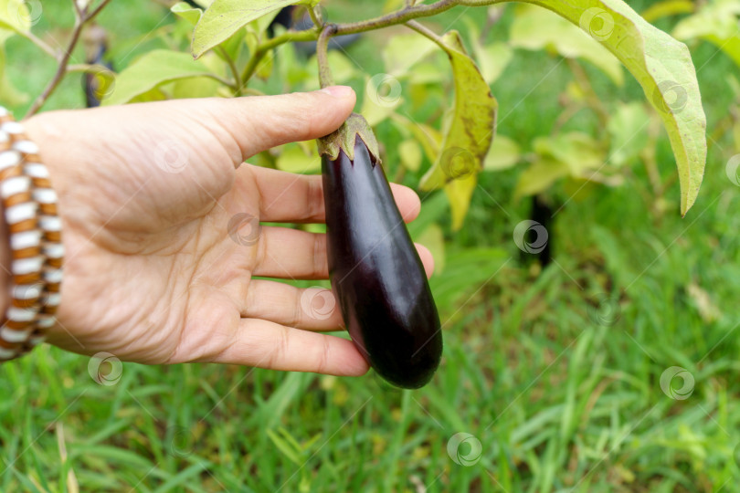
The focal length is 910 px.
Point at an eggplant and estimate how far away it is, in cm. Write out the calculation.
Pixel: (377, 262)
Opposite edges: (339, 131), (410, 385)
Size in the image = sqrt((410 - 339)^2 + (385 - 131)^2) = 264 px
Actual size ≈ 11.2 cm
Depth = focal length * actual size / size in the image = 910 * 11.2 / 264 = 38.6 cm
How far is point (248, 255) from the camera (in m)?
0.462
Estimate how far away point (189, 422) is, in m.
0.529
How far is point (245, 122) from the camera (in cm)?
39.4
